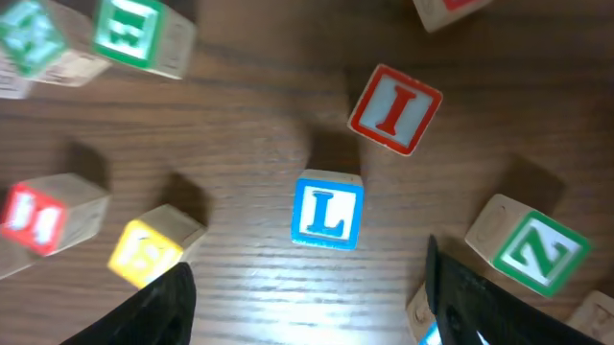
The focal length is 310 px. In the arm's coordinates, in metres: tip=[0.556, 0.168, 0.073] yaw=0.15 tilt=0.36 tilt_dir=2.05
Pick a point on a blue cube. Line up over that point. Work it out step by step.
Blue cube: pixel (329, 197)
Where the gripper would land: (316, 239)
Error right in the image ~ 0.006 m
Error up in the image ~ 0.019 m
Image right, in the arm's axes = (cos(yaw), sin(yaw)) = (cos(0.15), sin(0.15)) = (0.989, 0.149)
Image up, in the arm's axes = (-sin(yaw), cos(yaw)) = (-0.149, 0.989)
Move = error right * image right + error up * image up = 0.006 * (0.989, 0.149) + 0.019 * (-0.149, 0.989) = (0.003, 0.020) m
Goal = tip + move = (0.556, 0.168) + (0.003, 0.020) = (0.559, 0.188) m
Length of the move = sqrt(0.003**2 + 0.020**2) = 0.02022 m
Lined up before moving (within 0.02 m)? 0.02022 >= 0.02, so no
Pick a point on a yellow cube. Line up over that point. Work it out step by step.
Yellow cube: pixel (160, 239)
Where the gripper would land: (316, 239)
Error right in the image ~ -0.075 m
Error up in the image ~ -0.003 m
Image right, in the arm's axes = (cos(yaw), sin(yaw)) = (cos(0.15), sin(0.15)) = (0.989, 0.149)
Image up, in the arm's axes = (-sin(yaw), cos(yaw)) = (-0.149, 0.989)
Move = error right * image right + error up * image up = -0.075 * (0.989, 0.149) + (-0.003) * (-0.149, 0.989) = (-0.074, -0.014) m
Goal = tip + move = (0.556, 0.168) + (-0.074, -0.014) = (0.482, 0.154) m
Length of the move = sqrt((-0.074)**2 + (-0.014)**2) = 0.075 m
Lined up before moving (within 0.02 m)? 0.075 >= 0.02, so no
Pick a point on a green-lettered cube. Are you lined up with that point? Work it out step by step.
Green-lettered cube: pixel (146, 34)
Where the gripper would land: (316, 239)
Error right in the image ~ -0.075 m
Error up in the image ~ 0.091 m
Image right, in the arm's axes = (cos(yaw), sin(yaw)) = (cos(0.15), sin(0.15)) = (0.989, 0.149)
Image up, in the arm's axes = (-sin(yaw), cos(yaw)) = (-0.149, 0.989)
Move = error right * image right + error up * image up = -0.075 * (0.989, 0.149) + 0.091 * (-0.149, 0.989) = (-0.088, 0.079) m
Goal = tip + move = (0.556, 0.168) + (-0.088, 0.079) = (0.468, 0.247) m
Length of the move = sqrt((-0.088)**2 + 0.079**2) = 0.118 m
Lined up (within 0.02 m)? 0.118 >= 0.02, so no
